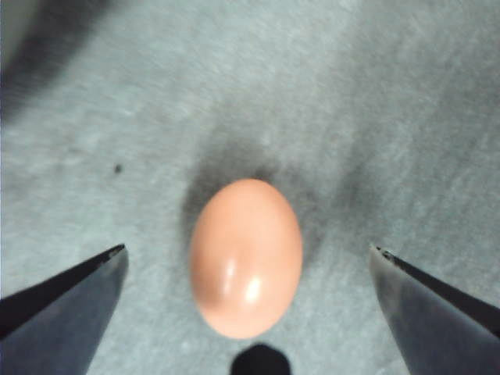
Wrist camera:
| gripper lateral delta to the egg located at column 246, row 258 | 3mm left |
